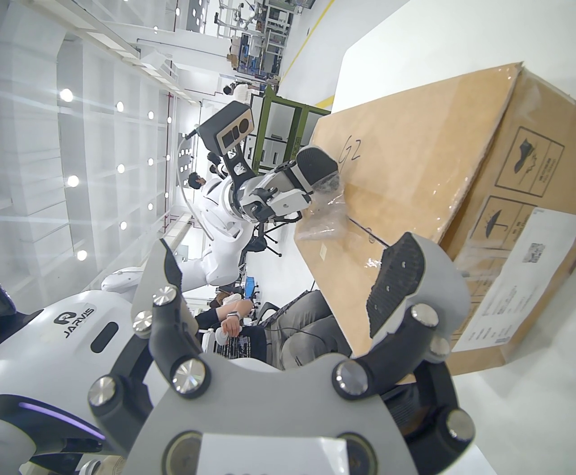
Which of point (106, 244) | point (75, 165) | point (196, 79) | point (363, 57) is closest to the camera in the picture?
point (363, 57)

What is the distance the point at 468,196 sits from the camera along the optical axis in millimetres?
117

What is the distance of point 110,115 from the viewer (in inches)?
173.63

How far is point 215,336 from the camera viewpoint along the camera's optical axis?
97.1 cm

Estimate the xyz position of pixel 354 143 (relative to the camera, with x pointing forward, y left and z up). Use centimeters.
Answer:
(23.8, -7.7, 9.5)

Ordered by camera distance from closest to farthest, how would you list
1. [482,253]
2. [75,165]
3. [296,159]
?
[482,253] < [296,159] < [75,165]

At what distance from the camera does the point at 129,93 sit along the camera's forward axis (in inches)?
188.88

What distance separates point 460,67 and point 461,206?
12.07 inches

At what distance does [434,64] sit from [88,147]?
5.76 m

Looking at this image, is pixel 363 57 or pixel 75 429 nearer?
pixel 75 429

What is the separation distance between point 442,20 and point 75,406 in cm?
85.2

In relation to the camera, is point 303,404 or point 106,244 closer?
point 303,404

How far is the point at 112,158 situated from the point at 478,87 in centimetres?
618.1

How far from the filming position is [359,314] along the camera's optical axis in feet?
0.65

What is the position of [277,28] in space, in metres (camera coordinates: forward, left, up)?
(4.459, 0.162, 4.360)

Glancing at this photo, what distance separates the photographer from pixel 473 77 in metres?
0.11

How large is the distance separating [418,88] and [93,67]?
241.98 inches

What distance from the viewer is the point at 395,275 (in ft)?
0.28

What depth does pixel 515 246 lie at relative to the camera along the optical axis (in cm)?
13.6

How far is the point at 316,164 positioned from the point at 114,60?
21.224 ft

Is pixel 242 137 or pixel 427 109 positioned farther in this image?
pixel 242 137

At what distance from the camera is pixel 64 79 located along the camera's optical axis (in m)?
3.35

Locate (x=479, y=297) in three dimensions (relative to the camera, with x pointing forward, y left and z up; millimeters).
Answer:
(150, -144, -52)
